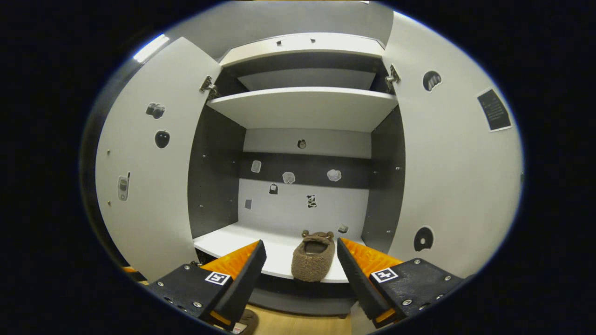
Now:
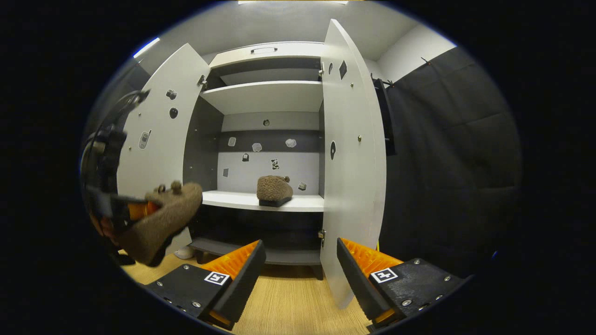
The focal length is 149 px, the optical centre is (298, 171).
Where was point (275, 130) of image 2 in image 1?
[314, 155]
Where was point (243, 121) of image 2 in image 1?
[271, 139]
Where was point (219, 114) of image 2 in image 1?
[238, 127]
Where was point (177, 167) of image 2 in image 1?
[179, 213]
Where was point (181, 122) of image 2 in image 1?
[177, 151]
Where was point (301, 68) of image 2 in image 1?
[350, 69]
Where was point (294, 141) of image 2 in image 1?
[339, 173]
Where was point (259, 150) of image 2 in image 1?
[292, 181]
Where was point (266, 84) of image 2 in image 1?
[306, 92]
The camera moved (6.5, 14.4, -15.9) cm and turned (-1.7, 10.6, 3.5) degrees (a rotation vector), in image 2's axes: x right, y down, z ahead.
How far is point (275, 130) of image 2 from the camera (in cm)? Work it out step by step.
In image 1: (314, 155)
Lens distortion: too large to triangulate
Depth ≈ 69.4 cm
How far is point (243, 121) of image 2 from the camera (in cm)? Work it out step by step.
In image 1: (271, 139)
Lens distortion: too large to triangulate
Depth ≈ 69.1 cm
